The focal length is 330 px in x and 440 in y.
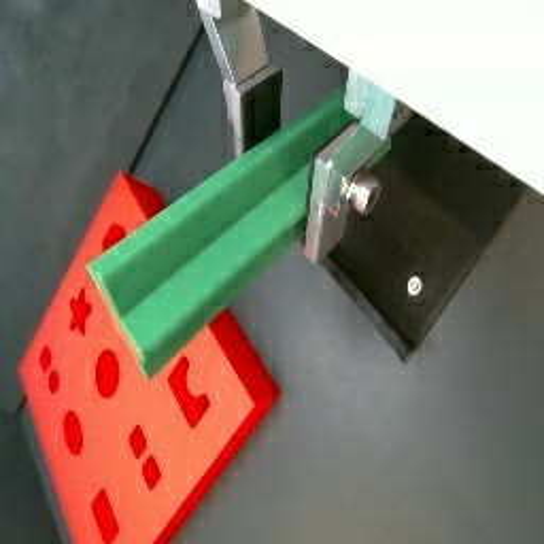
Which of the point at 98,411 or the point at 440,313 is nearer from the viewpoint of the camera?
the point at 440,313

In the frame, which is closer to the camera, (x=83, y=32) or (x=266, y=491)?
(x=266, y=491)

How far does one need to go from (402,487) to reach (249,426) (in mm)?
124

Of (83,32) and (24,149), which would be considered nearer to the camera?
(83,32)

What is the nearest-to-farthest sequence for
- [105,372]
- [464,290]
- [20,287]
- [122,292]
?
[122,292], [464,290], [105,372], [20,287]

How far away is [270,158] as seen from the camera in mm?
136

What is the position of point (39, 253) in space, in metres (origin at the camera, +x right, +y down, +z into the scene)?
(-0.280, -0.019, 0.407)

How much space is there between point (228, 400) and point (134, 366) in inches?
4.13

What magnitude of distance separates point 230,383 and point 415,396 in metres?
0.14

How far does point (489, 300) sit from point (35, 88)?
0.45 meters

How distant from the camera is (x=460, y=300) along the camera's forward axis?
24.1 cm

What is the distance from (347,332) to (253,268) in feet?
0.56

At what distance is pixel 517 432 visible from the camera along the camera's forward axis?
0.22m

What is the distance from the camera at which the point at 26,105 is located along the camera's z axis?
0.36 m

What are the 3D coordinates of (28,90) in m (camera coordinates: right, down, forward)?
(-0.253, -0.148, 0.352)

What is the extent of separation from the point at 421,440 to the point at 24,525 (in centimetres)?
45.8

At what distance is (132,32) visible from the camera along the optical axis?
35.4 centimetres

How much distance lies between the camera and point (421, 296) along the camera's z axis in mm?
246

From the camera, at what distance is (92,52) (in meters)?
0.35

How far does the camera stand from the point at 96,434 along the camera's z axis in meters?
0.33

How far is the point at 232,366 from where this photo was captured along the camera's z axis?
26.6cm

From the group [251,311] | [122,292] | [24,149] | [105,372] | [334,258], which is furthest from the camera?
[24,149]

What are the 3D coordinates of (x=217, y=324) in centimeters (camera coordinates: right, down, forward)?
(-4.2, 3.3, 29.3)
